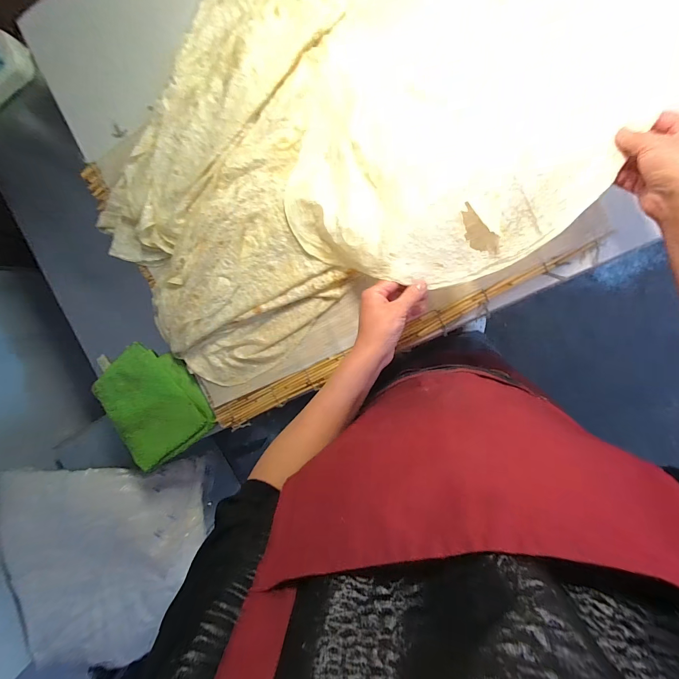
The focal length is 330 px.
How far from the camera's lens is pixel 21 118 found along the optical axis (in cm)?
72.1

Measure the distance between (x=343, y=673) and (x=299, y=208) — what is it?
498 mm

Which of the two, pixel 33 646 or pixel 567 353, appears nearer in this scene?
pixel 567 353

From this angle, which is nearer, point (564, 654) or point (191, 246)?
point (564, 654)

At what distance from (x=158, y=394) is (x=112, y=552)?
0.51 m

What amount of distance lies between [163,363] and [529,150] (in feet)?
2.30

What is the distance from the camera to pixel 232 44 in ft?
1.63

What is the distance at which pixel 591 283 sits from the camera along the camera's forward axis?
1.563ft

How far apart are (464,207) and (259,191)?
308 millimetres

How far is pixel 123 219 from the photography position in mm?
588

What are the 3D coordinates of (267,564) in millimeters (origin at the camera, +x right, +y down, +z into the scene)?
(-48, 149, 218)

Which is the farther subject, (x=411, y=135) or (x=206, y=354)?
(x=206, y=354)

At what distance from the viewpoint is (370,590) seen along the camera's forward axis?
7.03 inches

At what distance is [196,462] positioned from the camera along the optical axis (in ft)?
2.92

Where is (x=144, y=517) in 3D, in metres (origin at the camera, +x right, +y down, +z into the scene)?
(-0.474, 0.431, 0.799)

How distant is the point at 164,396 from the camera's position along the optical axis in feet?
2.19

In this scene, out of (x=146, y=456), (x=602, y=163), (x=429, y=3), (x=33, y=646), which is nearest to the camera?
(x=602, y=163)

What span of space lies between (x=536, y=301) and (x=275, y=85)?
51.8 cm

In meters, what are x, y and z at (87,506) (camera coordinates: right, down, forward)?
(-0.637, 0.424, 0.833)

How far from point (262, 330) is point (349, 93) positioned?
0.39m

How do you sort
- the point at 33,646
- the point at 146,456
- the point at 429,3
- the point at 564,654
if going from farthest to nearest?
the point at 33,646 > the point at 146,456 > the point at 429,3 > the point at 564,654

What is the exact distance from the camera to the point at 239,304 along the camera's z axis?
0.56m

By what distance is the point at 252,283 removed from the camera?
0.55m
